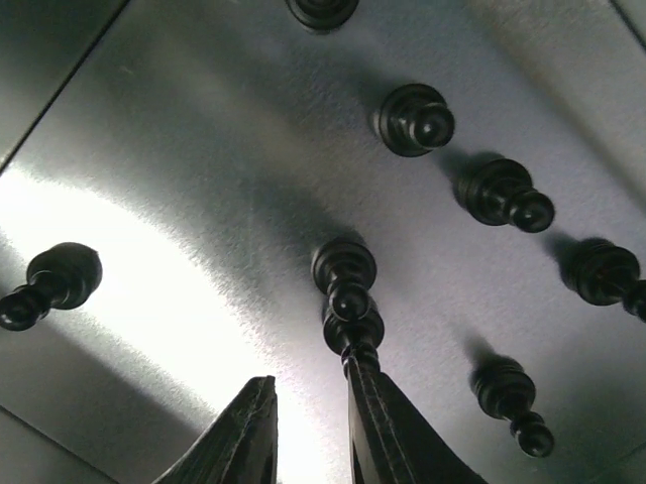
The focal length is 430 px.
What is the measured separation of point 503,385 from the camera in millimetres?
116

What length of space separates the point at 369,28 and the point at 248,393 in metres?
0.08

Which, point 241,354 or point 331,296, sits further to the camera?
point 241,354

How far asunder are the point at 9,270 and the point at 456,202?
4.48 inches

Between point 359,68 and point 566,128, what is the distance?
50mm

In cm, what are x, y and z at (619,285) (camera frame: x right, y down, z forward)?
(6.9, 1.0, 10.1)

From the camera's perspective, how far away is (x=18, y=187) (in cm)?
10.1

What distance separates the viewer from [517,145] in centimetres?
10.2

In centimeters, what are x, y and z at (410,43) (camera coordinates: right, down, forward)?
(1.9, -4.3, 9.4)

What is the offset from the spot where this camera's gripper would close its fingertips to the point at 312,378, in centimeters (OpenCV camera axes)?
(-0.3, 0.4, 2.6)

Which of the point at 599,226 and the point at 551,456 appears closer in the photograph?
the point at 599,226

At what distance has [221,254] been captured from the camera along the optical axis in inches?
4.27

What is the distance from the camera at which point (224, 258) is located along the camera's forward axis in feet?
0.36

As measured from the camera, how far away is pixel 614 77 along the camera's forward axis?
0.10 m

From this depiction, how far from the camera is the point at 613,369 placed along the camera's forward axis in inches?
4.82

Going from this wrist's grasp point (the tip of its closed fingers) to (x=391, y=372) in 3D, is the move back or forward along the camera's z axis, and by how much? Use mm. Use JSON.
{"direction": "forward", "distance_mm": 26}

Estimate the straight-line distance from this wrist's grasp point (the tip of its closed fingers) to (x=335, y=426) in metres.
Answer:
0.04

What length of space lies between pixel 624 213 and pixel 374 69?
71mm

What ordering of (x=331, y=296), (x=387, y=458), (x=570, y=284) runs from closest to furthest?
(x=387, y=458) → (x=331, y=296) → (x=570, y=284)

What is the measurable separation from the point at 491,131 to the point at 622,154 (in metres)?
0.03

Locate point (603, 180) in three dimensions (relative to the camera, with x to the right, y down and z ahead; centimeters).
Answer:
(6.7, -1.5, 10.5)

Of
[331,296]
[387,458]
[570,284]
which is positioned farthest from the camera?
[570,284]

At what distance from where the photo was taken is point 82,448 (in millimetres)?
126

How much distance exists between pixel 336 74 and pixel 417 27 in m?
0.02

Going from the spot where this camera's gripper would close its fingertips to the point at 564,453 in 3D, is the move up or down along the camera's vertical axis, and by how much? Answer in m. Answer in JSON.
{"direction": "down", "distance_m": 0.030}

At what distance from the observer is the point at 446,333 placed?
0.386 ft
